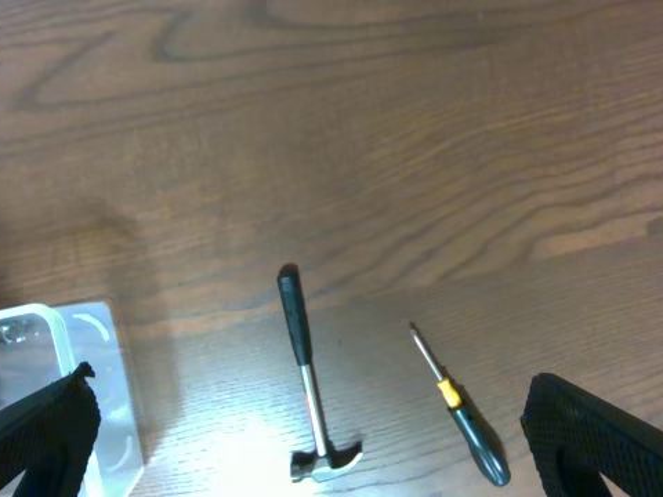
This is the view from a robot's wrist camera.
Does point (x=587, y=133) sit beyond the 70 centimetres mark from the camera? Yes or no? no
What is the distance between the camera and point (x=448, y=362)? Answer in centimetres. Around 39.8 centimetres.
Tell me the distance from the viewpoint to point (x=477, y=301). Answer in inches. Depth: 15.6 inches.
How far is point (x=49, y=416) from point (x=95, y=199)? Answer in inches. About 14.7 inches, straight-line.
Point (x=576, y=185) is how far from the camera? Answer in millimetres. It's about 395 millimetres away.
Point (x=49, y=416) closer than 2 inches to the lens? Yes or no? no
